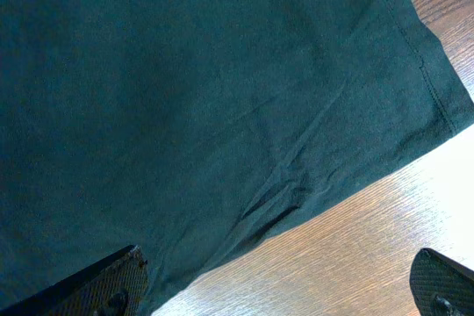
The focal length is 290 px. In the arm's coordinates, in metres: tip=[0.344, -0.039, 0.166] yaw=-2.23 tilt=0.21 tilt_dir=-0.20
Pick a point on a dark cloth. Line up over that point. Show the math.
Dark cloth: pixel (205, 115)
Going straight down, the gripper lands at: (297, 150)
Offset right in the image ≈ -0.085 m
Offset up in the image ≈ 0.030 m
Image right, in the arm's axes = (cos(yaw), sin(yaw)) = (cos(-2.23), sin(-2.23)) = (-0.612, -0.790)
Image up, in the arm's axes = (-sin(yaw), cos(yaw)) = (0.790, -0.612)
Move = offset right × image right + offset up × image up = -0.085 × (-0.612, -0.790) + 0.030 × (0.790, -0.612) = (0.076, 0.049) m
Goal = tip + move = (0.344, -0.039) + (0.076, 0.049) = (0.420, 0.010) m
Distance to move = √(0.076² + 0.049²) = 0.090 m
Lined up before the move (within 0.02 m)? 0.090 ≥ 0.02, so no
